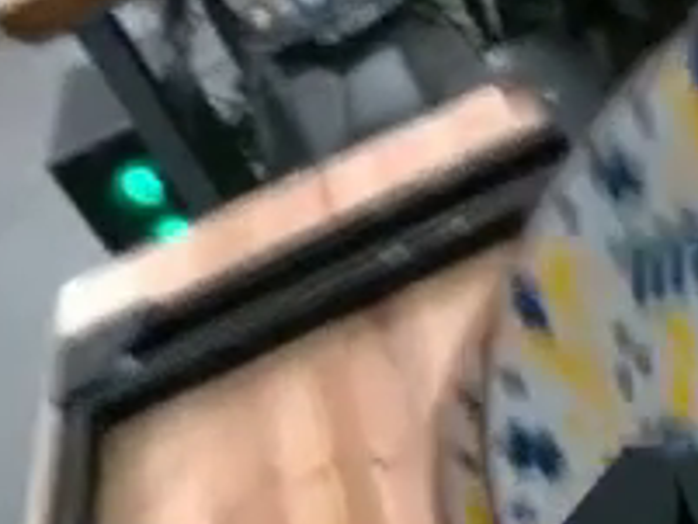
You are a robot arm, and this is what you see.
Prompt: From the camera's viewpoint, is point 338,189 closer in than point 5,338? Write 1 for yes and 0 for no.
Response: 1

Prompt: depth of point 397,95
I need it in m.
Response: 2.762 m

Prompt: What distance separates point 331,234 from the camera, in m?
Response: 0.710 m

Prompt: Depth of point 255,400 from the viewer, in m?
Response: 0.635 m

